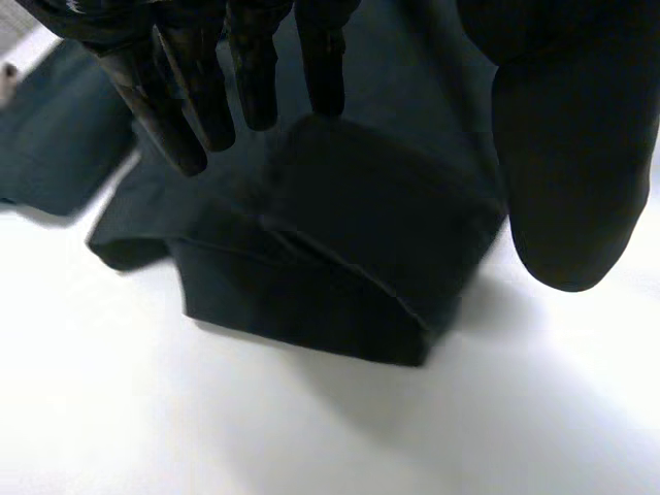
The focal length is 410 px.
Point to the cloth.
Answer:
[351, 237]

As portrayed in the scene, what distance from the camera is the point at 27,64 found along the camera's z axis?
51.9 centimetres

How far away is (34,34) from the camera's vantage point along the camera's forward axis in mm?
605

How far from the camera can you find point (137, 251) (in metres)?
0.297

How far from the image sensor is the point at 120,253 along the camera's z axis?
0.968 ft

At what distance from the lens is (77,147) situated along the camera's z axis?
349 mm

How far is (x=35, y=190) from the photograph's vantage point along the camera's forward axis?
1.120 feet
